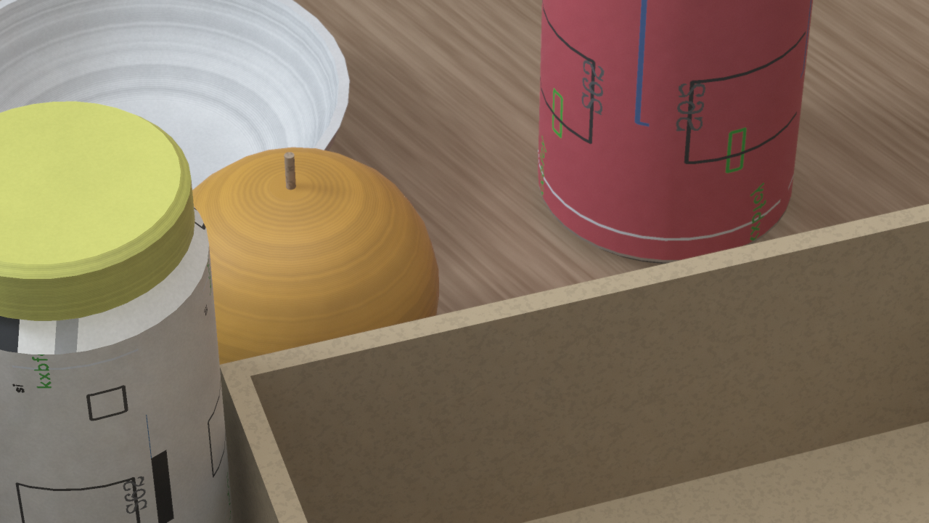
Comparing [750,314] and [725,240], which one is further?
[725,240]

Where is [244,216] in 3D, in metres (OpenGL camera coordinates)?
(-0.055, 0.011, -0.636)

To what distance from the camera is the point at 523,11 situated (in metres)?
0.814

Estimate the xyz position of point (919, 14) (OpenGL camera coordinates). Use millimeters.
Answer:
(145, 78, -813)

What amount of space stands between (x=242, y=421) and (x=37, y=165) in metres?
0.083

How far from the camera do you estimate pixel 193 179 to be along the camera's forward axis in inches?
29.32

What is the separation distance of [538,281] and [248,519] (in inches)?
6.08

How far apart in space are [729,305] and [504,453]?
0.217ft

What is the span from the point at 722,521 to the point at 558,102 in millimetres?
130

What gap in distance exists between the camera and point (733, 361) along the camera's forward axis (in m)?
0.631

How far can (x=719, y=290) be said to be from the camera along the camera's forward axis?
24.15 inches

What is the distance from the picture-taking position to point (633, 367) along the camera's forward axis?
0.621 m

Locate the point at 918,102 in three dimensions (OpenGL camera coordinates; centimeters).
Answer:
(13.9, 4.9, -77.9)

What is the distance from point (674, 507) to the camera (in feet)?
2.128

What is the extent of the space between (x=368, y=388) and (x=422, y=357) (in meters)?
0.014

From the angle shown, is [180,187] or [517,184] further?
[517,184]

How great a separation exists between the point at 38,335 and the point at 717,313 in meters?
0.183

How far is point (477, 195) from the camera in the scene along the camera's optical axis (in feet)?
2.446

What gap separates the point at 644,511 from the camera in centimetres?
64.8

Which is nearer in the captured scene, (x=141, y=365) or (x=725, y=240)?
(x=141, y=365)

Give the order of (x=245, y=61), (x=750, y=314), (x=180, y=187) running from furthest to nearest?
(x=245, y=61), (x=750, y=314), (x=180, y=187)

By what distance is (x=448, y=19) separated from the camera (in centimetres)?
81.1

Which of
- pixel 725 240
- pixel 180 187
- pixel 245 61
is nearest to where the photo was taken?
pixel 180 187
